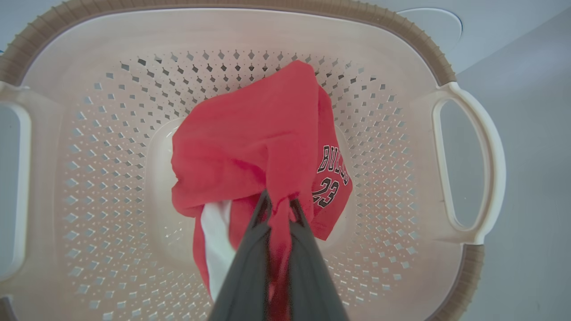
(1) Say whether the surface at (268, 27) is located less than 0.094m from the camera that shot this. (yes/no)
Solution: No.
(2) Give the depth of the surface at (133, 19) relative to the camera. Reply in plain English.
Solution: The surface at (133, 19) appears at a camera distance of 0.164m.
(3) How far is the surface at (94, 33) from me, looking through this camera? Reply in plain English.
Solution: From the viewpoint of this photo, the surface at (94, 33) is 0.165m away.
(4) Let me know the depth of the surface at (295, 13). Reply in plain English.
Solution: In this image, the depth of the surface at (295, 13) is roughly 0.173m.
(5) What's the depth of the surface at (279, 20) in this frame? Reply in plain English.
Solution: In this image, the depth of the surface at (279, 20) is roughly 0.179m.
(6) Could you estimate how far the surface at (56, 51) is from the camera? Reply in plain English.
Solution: Relative to the camera, the surface at (56, 51) sits at a depth of 0.160m.
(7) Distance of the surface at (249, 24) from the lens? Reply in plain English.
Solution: The surface at (249, 24) is at a depth of 0.183m.
